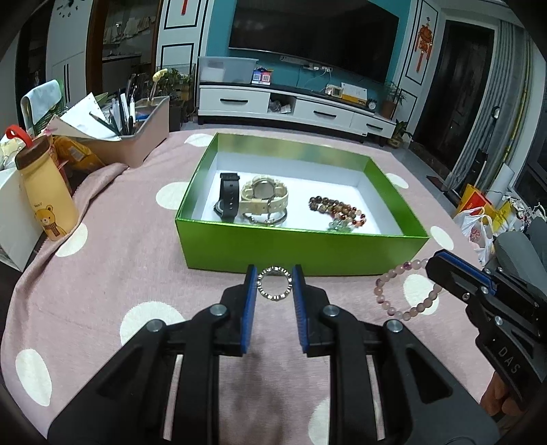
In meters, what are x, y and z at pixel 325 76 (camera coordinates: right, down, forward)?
(0.532, -1.437, 1.762)

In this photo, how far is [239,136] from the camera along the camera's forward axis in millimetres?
319

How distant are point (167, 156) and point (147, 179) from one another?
8.2cm

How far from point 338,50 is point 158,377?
92.72 inches

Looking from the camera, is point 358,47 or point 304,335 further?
point 358,47

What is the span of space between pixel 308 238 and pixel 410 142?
3.154m

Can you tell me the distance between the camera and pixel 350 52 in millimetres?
1544

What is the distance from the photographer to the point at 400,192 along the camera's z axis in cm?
43.3

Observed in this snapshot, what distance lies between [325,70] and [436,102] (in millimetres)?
1697

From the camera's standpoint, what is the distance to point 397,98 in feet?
6.109

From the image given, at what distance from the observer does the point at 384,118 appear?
1.897 meters

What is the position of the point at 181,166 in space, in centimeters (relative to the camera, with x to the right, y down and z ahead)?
(-17.0, -9.3, 35.5)

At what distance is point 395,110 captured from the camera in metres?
2.035

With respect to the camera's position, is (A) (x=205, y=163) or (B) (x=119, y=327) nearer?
(B) (x=119, y=327)

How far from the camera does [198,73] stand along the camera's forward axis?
1.354 m

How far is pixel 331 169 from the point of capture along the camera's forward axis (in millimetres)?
366

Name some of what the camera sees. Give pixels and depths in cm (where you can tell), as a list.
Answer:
- pink polka-dot cloth (113, 260): 19.2 cm
- green box (301, 252): 19.6 cm
- beige watch (263, 195)
- yellow bear bottle (46, 192)
- black watch (228, 200): 23.2 cm
- small studded silver ring (274, 282)

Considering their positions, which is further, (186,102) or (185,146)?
(186,102)
